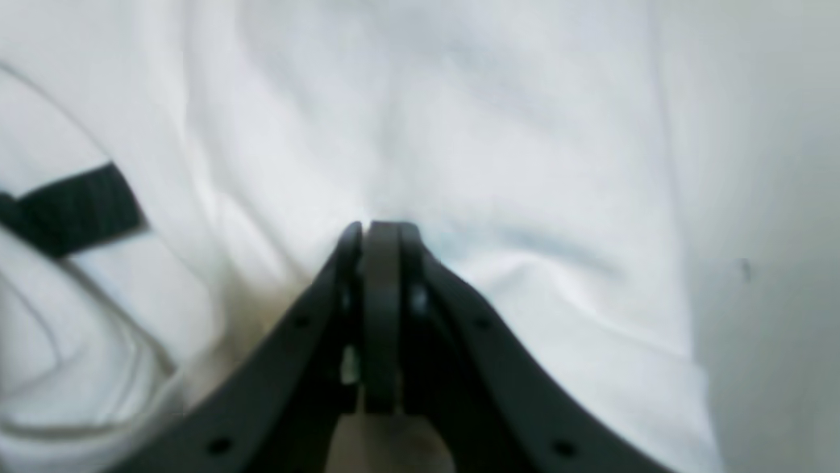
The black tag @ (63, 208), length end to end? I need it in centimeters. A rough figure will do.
4 centimeters
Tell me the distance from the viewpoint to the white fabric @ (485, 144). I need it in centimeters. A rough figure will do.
13 centimeters
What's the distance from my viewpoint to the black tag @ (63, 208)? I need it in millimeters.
149 millimeters
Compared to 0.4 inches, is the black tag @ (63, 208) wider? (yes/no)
yes
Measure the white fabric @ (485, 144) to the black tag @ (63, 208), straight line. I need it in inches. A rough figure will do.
6 inches
